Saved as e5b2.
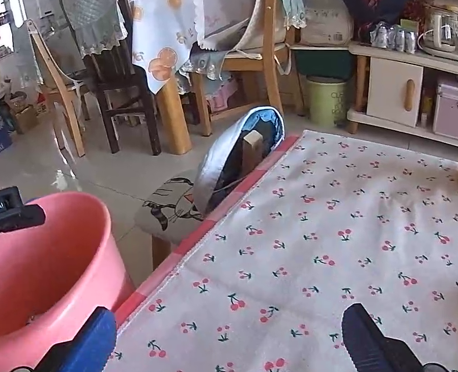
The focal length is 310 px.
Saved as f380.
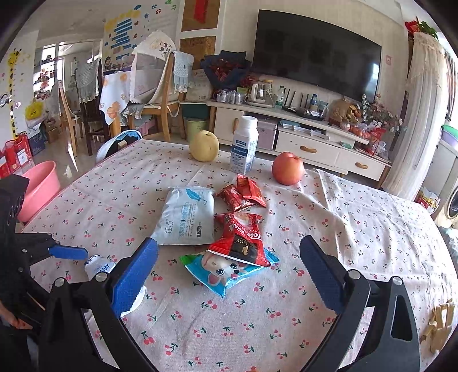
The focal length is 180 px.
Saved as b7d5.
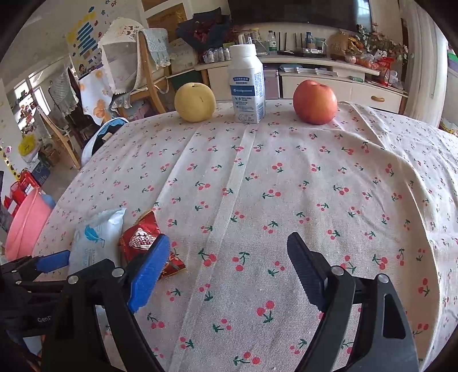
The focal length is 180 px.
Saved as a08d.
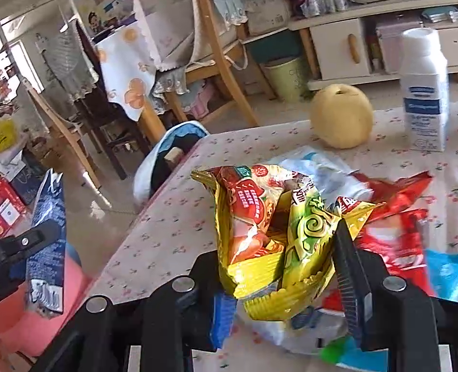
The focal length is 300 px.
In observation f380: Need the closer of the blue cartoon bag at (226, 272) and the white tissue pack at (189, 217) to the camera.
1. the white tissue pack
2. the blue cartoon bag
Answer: 2. the blue cartoon bag
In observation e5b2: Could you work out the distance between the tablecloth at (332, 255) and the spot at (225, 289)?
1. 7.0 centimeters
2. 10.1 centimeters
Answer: 2. 10.1 centimeters
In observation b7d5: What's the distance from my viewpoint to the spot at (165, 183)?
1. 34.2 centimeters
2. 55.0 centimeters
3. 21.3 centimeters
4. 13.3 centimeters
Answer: 3. 21.3 centimeters
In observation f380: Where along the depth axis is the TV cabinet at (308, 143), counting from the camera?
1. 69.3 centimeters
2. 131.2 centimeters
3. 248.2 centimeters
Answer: 2. 131.2 centimeters
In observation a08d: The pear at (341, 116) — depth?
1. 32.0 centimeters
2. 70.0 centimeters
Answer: 1. 32.0 centimeters
